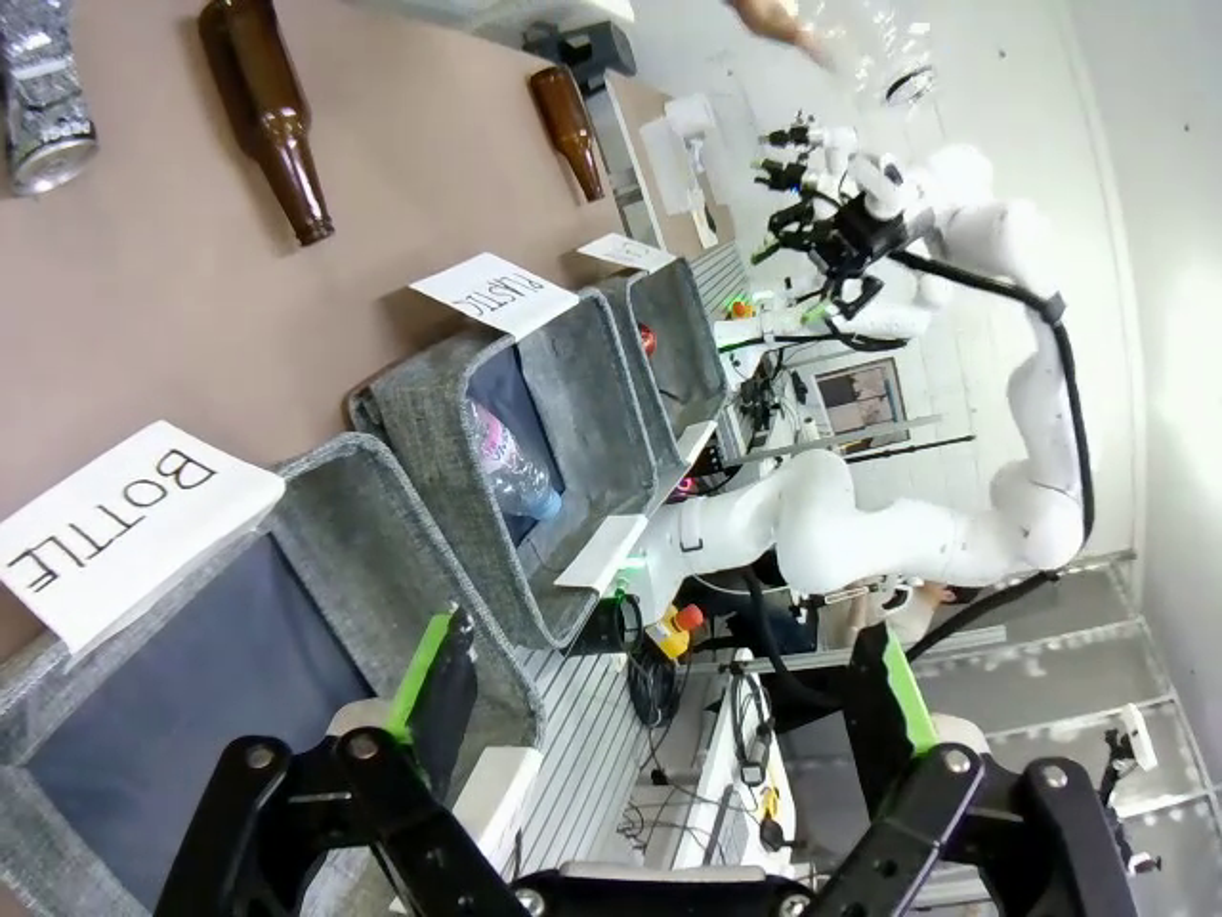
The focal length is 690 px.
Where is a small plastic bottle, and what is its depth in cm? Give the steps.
Position in the image: (520, 478)
Edges: (486, 409), (538, 520)
Apparent size = sqrt((538 - 486)^2 + (520 - 409)^2) = 123 px
Physical size: about 11.7 cm
Distance = focal length * physical size / apparent size = 690 * 11.7 / 123 = 65.6 cm
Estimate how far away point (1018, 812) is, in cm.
8.8
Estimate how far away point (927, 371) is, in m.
3.241
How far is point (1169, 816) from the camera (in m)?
1.987
